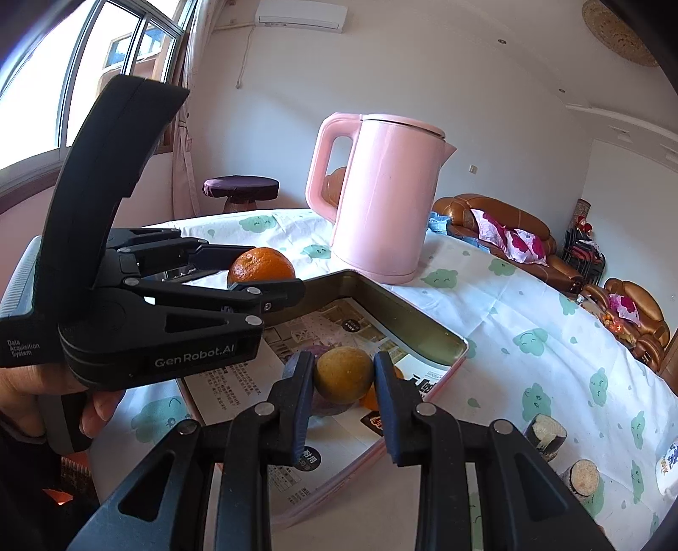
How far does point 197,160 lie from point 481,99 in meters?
3.009

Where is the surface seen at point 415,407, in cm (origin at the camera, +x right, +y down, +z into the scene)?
(2.4, 3.8, 7.8)

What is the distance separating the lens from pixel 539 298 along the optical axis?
1.053 feet

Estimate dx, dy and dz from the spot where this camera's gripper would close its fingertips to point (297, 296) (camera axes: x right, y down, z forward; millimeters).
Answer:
(-29, -34, 34)

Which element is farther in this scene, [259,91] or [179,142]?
[259,91]

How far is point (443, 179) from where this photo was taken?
2430mm

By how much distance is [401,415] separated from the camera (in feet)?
0.251

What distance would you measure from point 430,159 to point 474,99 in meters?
2.865

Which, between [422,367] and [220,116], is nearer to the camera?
[422,367]

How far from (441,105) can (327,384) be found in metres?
2.892

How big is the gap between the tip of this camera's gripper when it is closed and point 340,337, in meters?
0.119

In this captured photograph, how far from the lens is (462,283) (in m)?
0.381

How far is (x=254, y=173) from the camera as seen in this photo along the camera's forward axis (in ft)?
6.961

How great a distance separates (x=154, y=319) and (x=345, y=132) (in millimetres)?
347

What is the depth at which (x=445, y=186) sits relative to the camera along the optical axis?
247.4 centimetres

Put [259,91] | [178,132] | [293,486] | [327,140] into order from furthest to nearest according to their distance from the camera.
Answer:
1. [259,91]
2. [178,132]
3. [327,140]
4. [293,486]

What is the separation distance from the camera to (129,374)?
6.2 centimetres

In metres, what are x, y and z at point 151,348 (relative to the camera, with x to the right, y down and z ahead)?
(-0.061, 0.018, 0.066)

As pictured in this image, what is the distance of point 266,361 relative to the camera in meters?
0.203

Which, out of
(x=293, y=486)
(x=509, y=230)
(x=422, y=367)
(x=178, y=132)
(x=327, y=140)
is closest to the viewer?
(x=293, y=486)

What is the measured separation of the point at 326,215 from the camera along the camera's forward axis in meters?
0.389

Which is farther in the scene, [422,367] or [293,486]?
[422,367]

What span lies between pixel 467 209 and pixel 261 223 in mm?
2390

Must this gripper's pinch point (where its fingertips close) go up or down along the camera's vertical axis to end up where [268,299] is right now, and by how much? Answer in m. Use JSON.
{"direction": "up", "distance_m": 0.033}

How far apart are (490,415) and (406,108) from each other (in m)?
2.661

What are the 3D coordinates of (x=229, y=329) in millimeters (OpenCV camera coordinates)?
(-43, 14, 92)

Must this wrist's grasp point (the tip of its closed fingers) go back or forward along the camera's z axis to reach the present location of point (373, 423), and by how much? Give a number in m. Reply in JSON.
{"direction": "forward", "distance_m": 0.039}
